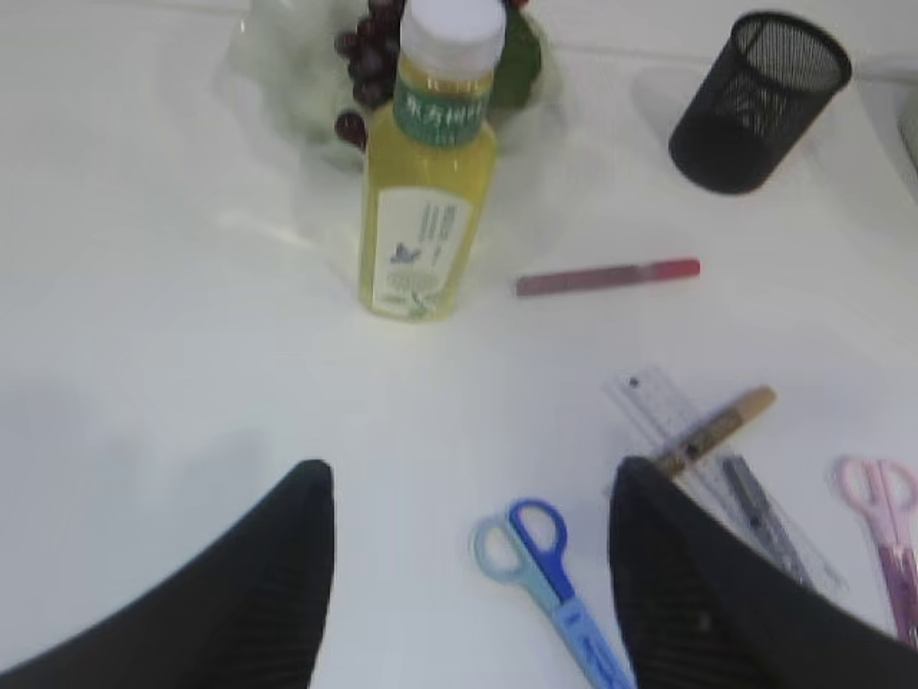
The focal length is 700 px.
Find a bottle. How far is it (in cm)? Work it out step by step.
Pixel: (432, 151)
Opposite edges: (367, 154), (493, 163)
Span in pixels = √((493 − 367)² + (163 − 154)²) = 126 px
Actual span ≈ 5.9 cm
Depth = focal length × actual span ÷ span in pixels = 700 × 5.9 ÷ 126 = 32.8 cm
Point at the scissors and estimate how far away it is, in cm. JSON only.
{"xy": [537, 573], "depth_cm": 36.3}
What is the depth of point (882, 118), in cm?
61.4
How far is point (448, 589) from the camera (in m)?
0.357
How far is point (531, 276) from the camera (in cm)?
45.5
